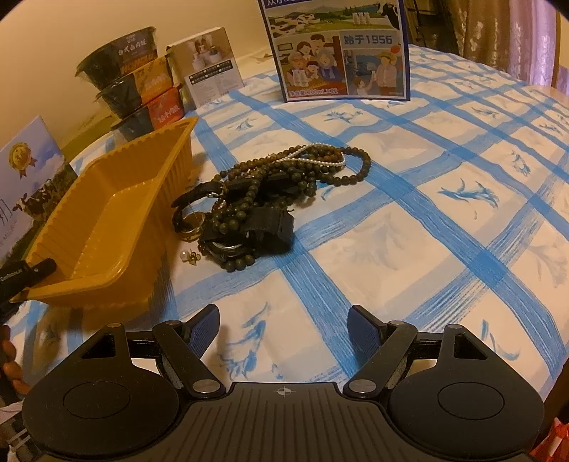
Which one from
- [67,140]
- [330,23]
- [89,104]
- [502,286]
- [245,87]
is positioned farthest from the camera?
[89,104]

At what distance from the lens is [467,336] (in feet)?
0.23

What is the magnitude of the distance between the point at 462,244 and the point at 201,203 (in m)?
0.26

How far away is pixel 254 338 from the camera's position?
6.46 inches

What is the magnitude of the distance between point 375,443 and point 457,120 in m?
0.41

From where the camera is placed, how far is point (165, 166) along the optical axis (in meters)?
0.24

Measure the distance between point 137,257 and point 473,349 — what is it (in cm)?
21.8

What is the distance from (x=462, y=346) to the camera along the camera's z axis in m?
0.07

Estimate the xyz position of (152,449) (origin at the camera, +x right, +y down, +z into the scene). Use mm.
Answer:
(-25, 38, 34)

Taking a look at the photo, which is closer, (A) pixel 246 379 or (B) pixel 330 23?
(A) pixel 246 379

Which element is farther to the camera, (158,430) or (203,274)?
(203,274)

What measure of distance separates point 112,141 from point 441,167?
75.3cm

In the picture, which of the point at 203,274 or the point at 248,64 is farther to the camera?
the point at 248,64

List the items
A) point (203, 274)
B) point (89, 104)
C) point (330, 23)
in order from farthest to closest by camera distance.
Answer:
point (89, 104) → point (330, 23) → point (203, 274)

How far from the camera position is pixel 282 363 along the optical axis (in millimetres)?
149

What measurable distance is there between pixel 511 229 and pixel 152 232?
314 millimetres

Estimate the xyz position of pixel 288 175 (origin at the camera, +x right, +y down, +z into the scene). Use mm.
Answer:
(4, -62, 228)

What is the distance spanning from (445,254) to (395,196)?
74 millimetres

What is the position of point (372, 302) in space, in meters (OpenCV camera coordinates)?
(0.057, 0.036, 0.162)

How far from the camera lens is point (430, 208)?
0.20 meters

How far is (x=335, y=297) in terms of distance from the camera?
17.0 centimetres

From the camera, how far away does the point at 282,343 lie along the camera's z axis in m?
0.16

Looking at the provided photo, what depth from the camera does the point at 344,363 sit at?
14.1cm
